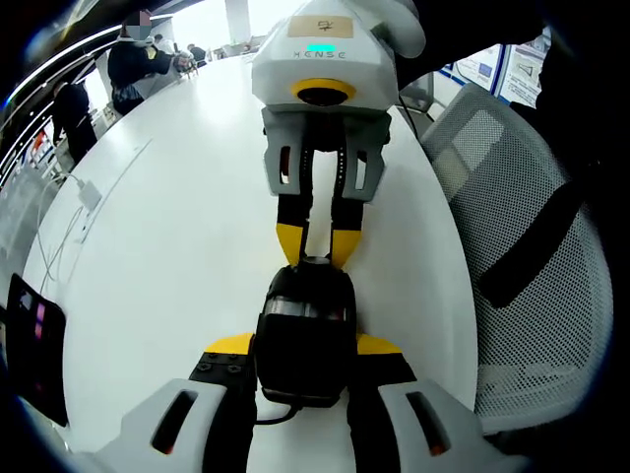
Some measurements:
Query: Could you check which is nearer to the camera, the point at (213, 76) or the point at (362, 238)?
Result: the point at (362, 238)
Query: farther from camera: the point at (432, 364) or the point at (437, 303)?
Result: the point at (437, 303)
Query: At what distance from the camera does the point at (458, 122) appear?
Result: ~22.7 cm
